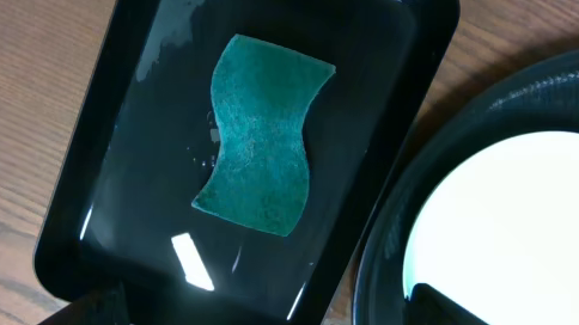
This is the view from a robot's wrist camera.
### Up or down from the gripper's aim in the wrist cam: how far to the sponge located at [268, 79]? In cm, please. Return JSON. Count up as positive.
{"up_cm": 1.5}

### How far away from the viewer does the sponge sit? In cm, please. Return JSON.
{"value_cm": 23.8}

